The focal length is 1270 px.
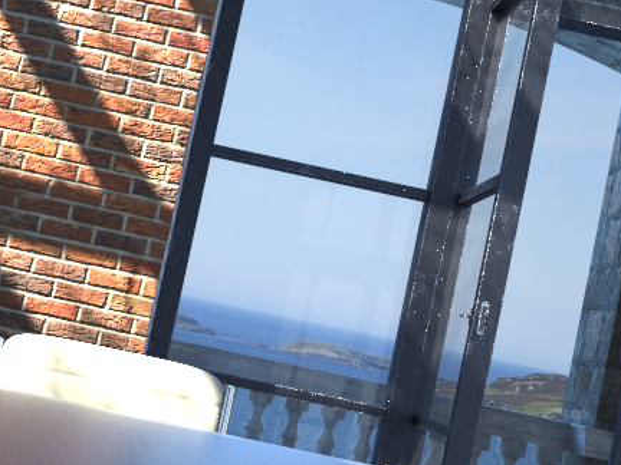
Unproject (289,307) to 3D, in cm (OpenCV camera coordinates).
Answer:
(-8, 28, 479)

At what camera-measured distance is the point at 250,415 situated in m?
4.74

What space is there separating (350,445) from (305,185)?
0.99m

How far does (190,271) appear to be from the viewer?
4.77 m

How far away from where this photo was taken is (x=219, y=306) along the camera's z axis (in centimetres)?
476

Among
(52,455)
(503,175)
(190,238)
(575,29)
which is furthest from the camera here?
(575,29)

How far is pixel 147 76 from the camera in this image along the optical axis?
170 inches

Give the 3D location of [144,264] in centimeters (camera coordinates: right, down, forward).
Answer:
(-56, 11, 428)

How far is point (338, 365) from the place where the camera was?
4.79 m

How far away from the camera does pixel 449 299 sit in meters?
4.65

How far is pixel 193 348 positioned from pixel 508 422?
3911mm

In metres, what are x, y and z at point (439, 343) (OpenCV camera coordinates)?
(0.46, 0.40, 4.65)

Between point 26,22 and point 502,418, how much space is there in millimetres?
4841

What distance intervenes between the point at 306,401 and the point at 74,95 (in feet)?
4.65

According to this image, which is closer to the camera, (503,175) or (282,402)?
(503,175)

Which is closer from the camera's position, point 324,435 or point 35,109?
point 35,109

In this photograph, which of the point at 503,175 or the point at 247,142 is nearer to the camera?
the point at 503,175

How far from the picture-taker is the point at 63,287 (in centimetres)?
424

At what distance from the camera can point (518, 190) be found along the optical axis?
159 inches

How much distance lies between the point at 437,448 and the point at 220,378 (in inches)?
34.9

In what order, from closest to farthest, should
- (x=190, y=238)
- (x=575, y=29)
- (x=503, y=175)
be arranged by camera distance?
1. (x=503, y=175)
2. (x=190, y=238)
3. (x=575, y=29)

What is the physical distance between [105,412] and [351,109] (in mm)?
2630

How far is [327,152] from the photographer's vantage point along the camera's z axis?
15.9ft
